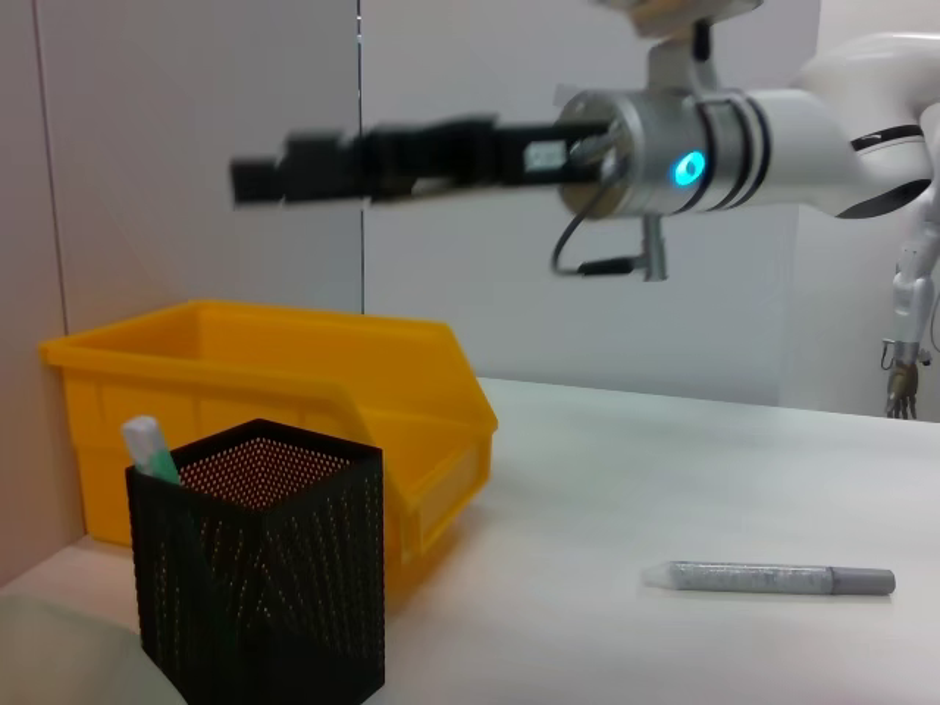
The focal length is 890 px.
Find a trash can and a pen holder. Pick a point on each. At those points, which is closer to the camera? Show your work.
Trash can: pixel (295, 382), depth ≈ 43.3 cm
Pen holder: pixel (266, 575), depth ≈ 31.6 cm
Depths: 31.6 < 43.3
Closer: pen holder
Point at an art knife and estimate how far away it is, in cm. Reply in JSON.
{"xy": [771, 580], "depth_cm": 47.4}
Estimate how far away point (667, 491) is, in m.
0.608
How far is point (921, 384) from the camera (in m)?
2.414
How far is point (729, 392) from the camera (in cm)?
83.3
